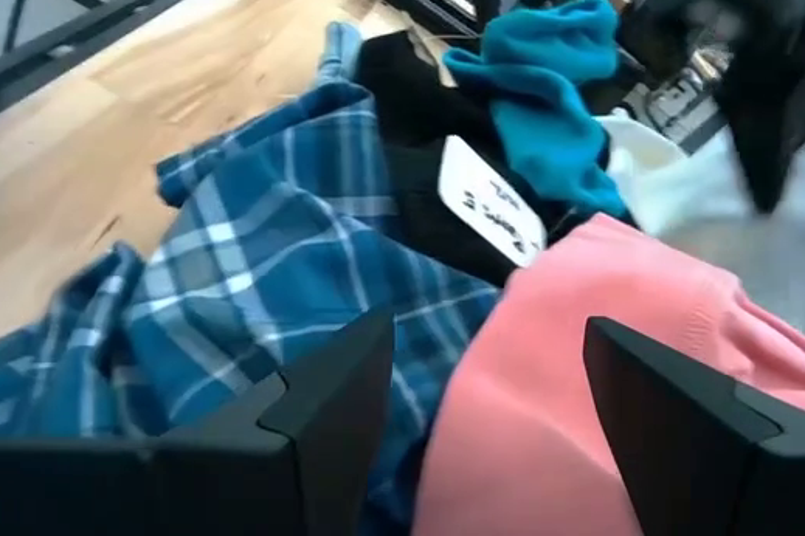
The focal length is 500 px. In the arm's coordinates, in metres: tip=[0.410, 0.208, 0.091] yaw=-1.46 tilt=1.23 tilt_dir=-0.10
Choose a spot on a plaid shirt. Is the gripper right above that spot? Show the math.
Plaid shirt: pixel (160, 335)
Spot straight below the gripper: (316, 499)
Error right in the image ≈ -0.062 m
Error up in the image ≈ 0.003 m
Image right, in the arm's axes = (cos(yaw), sin(yaw)) = (cos(-1.46), sin(-1.46)) = (0.111, -0.994)
Image up, in the arm's axes = (-sin(yaw), cos(yaw)) = (0.994, 0.111)
Move = error right × image right + error up × image up = -0.062 × (0.111, -0.994) + 0.003 × (0.994, 0.111) = (-0.004, 0.062) m
New position = tip + move = (0.410, 0.208) + (-0.004, 0.062) = (0.406, 0.270) m
Length of the move = √((-0.004)² + 0.062²) = 0.062 m
Lined up (within 0.02 m)? 0.062 ≥ 0.02, so no
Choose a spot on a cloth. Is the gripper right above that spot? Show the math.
Cloth: pixel (546, 47)
Spot straight below the gripper: (316, 499)
Error right in the image ≈ 0.030 m
Error up in the image ≈ 0.160 m
Image right, in the arm's axes = (cos(yaw), sin(yaw)) = (cos(-1.46), sin(-1.46)) = (0.111, -0.994)
Image up, in the arm's axes = (-sin(yaw), cos(yaw)) = (0.994, 0.111)
Move = error right × image right + error up × image up = 0.030 × (0.111, -0.994) + 0.160 × (0.994, 0.111) = (0.162, -0.012) m
New position = tip + move = (0.410, 0.208) + (0.162, -0.012) = (0.572, 0.196) m
Length of the move = √(0.162² + (-0.012)²) = 0.162 m
Lined up (within 0.02 m)? 0.162 ≥ 0.02, so no
